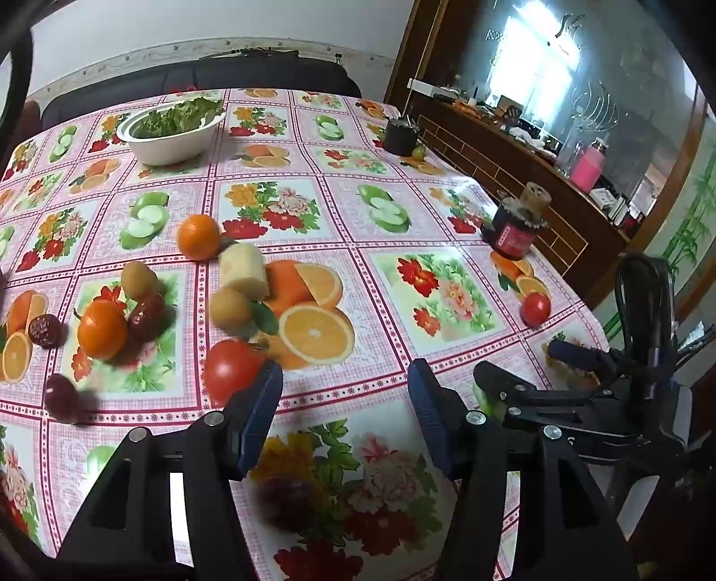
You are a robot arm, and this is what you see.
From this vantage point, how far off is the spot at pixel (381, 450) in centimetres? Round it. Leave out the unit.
13

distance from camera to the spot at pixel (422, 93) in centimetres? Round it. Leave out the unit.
98

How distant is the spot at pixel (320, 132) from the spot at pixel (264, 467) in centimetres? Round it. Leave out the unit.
46

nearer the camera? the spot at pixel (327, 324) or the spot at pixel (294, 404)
spot at pixel (294, 404)

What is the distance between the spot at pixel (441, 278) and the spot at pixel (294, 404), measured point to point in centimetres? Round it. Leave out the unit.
16

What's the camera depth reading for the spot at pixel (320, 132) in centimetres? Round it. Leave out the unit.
40

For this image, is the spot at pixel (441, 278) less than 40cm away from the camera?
yes

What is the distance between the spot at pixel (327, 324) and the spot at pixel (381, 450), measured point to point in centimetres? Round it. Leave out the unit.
9

